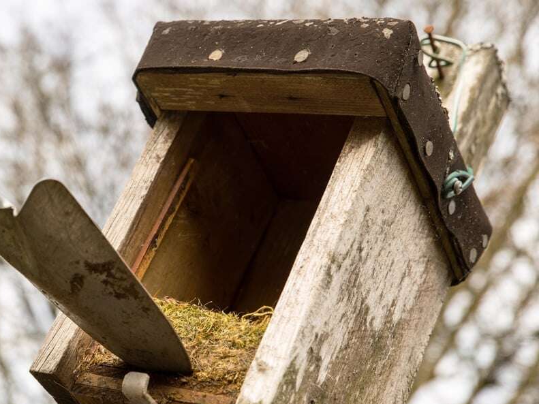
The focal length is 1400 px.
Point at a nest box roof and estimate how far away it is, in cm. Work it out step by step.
Location: (319, 86)
Opposite edges: (158, 23), (486, 216)
Size in the image = √((486 − 158)² + (216 − 23)²) = 381 px
Physical size ≈ 23.0 cm
Distance from the camera = focal length × physical size ÷ size in the image = 1400 × 23.0 ÷ 381 = 84.5 cm
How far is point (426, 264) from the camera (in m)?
0.901
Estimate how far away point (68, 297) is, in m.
0.763
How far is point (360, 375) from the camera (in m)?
0.833
